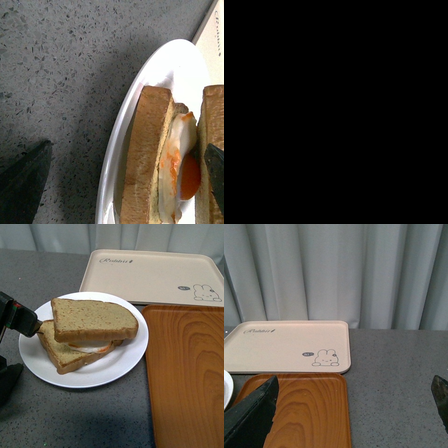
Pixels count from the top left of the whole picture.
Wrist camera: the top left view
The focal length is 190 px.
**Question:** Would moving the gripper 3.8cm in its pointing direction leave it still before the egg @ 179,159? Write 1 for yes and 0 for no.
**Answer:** 0

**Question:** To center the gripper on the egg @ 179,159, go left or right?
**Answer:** Right

